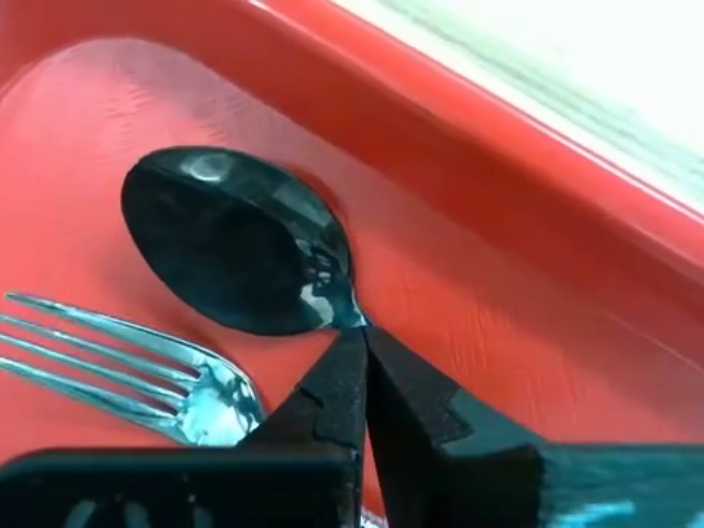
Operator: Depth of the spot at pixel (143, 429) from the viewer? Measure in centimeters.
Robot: That's 12.1 cm.
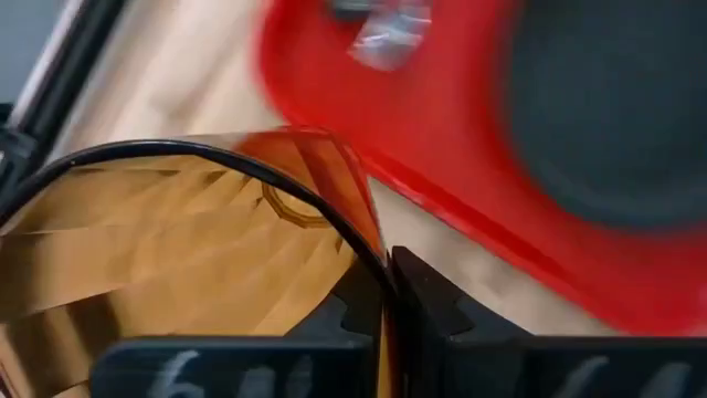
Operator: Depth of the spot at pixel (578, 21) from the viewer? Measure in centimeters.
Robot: That's 28.0 cm.
